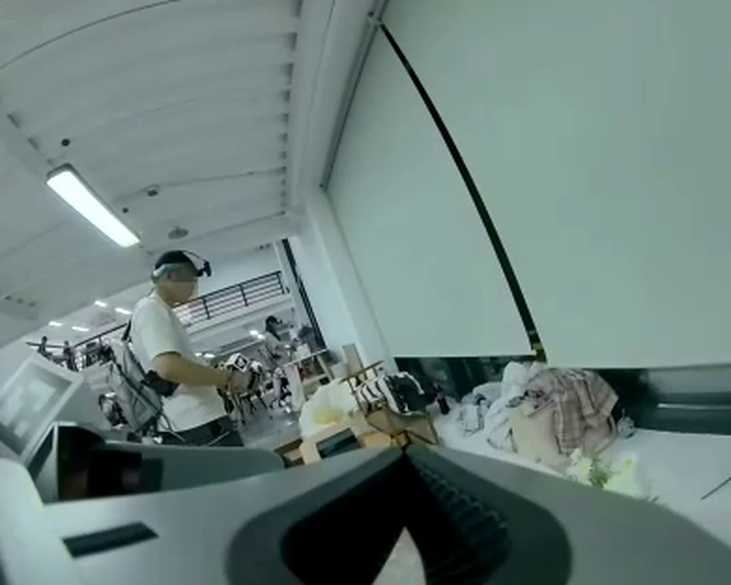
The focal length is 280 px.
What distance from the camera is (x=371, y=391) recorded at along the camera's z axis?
5.549 ft

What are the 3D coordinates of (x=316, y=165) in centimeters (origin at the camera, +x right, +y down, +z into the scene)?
(-47.6, -120.0, 258.3)

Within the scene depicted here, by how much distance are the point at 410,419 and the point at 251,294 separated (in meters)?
4.643

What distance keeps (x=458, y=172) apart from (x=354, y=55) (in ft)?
3.697

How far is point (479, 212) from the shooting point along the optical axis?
1076mm

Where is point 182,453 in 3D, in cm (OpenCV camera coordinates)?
(-8.6, 7.2, 10.9)

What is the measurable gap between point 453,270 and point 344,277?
1575mm

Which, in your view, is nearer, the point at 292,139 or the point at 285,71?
the point at 285,71

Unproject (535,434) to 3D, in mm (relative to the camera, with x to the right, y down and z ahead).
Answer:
(569, 486, 785)

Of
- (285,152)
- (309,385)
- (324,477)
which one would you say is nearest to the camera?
(324,477)

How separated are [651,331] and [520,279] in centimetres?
50.2

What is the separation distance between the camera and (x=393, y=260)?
1.974 metres

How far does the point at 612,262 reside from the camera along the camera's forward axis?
0.623 meters

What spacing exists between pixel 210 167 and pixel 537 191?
272.6 cm

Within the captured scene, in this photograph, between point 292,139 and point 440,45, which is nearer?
point 440,45

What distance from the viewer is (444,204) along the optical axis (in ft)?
4.160

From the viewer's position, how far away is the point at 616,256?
23.99 inches

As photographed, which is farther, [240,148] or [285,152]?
[285,152]

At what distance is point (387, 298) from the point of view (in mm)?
2261

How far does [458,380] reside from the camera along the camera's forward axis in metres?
1.764

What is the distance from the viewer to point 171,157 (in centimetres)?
208.0

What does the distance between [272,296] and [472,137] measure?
508.2 cm

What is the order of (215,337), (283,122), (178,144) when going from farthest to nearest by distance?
1. (215,337)
2. (283,122)
3. (178,144)
